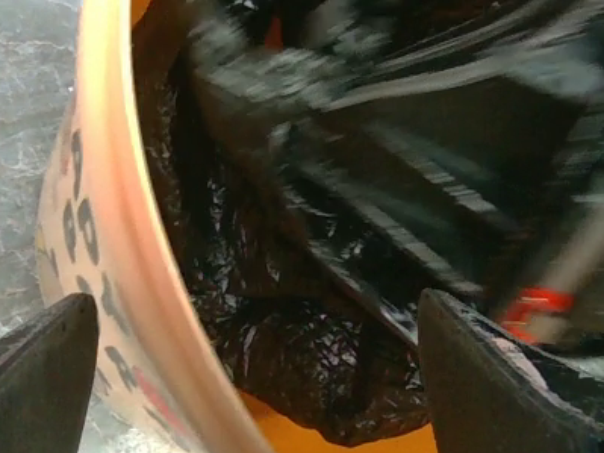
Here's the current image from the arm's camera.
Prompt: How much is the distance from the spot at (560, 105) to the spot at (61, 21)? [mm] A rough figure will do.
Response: 291 mm

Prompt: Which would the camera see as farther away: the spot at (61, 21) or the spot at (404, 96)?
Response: the spot at (61, 21)

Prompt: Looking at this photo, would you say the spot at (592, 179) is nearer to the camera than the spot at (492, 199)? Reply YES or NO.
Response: YES

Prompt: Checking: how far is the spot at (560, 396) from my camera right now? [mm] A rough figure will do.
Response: 89 mm

